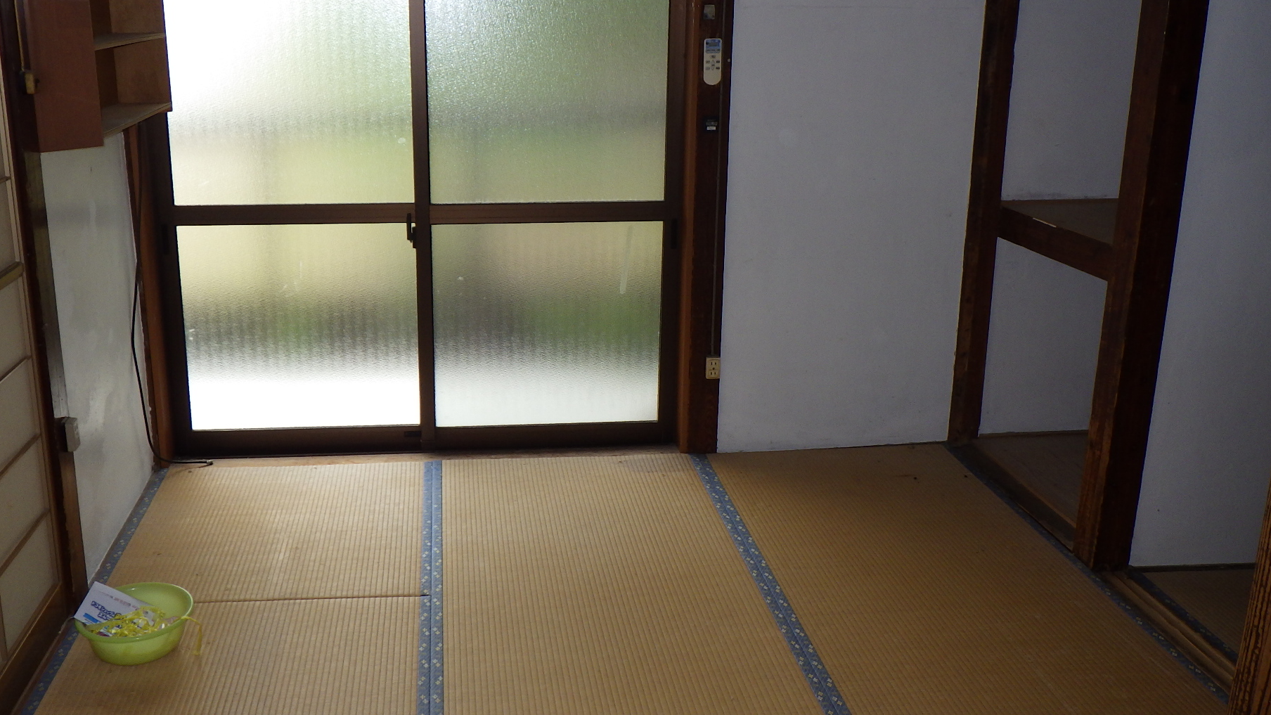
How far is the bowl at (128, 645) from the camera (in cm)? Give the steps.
Opposite edges: (74, 620), (196, 620)
Actual span ≈ 28.8 cm
Span in pixels = 196 - 74 = 122 px
Focal length ≈ 1160 px
Distance = focal length * actual span / span in pixels = 1160 * 28.8 / 122 = 273.8 cm
